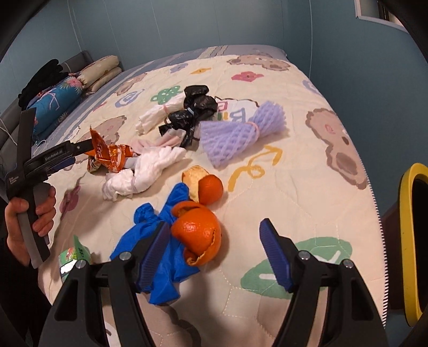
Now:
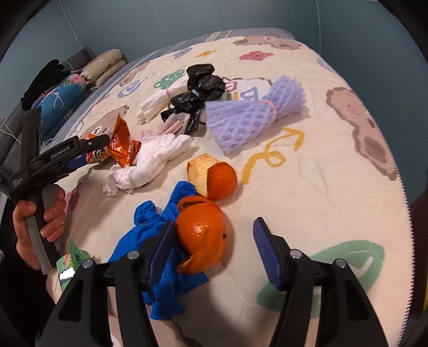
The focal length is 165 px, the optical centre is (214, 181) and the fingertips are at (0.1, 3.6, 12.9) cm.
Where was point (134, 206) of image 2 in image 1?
[133, 208]
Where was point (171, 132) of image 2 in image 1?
[169, 145]
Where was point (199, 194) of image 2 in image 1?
[191, 200]
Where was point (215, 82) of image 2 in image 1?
[209, 102]
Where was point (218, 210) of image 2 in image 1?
[211, 213]
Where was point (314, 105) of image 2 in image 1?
[293, 126]
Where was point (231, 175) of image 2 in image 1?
[218, 185]
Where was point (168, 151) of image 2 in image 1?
[166, 161]
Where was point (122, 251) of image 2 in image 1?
[125, 245]
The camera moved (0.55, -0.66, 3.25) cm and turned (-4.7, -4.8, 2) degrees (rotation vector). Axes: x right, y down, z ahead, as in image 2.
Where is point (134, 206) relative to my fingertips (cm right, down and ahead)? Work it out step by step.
Match in image 1: (133, 208)
Lens distortion: small
Without the rotation = (133, 208) rotated by (4.7, 4.8, -2) degrees = (151, 196)
Disparity in x = 151 - 134 = 17 px
Pixels from centre = 151 - 214 = -63 px
Depth = (focal length * move right - pixels from centre * move ahead) / disparity = (165 * 0.55 - (-63) * 3.25) / 17 = (90.75 - (-204.75)) / 17 = 295.5 / 17 = 17.4 cm
Right of the camera ~ -9.3 cm
Down from the camera ~ 2.9 cm
From the fingertips = (right, down, depth) - fingertips = (-9.3, 2.9, 17.4) - (0.1, 3.6, 12.9) = (-9.4, -0.7, 4.5) cm
Between the fingers? no
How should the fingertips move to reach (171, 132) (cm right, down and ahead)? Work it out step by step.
Match in image 1: (169, 145)
Lens distortion: small
Without the rotation = (169, 145) rotated by (4.7, 4.8, -2) degrees = (181, 133)
Disparity in x = 181 - 171 = 10 px
Pixels from centre = 181 - 214 = -33 px
Depth = (focal length * move right - pixels from centre * move ahead) / disparity = (165 * 0.55 - (-33) * 3.25) / 10 = (90.75 - (-107.25)) / 10 = 198 / 10 = 19.8 cm
Right of the camera ~ -5.4 cm
Down from the camera ~ -6.2 cm
From the fingertips = (right, down, depth) - fingertips = (-5.4, -6.2, 19.8) - (0.1, 3.6, 12.9) = (-5.5, -9.8, 6.9) cm
Between the fingers? no
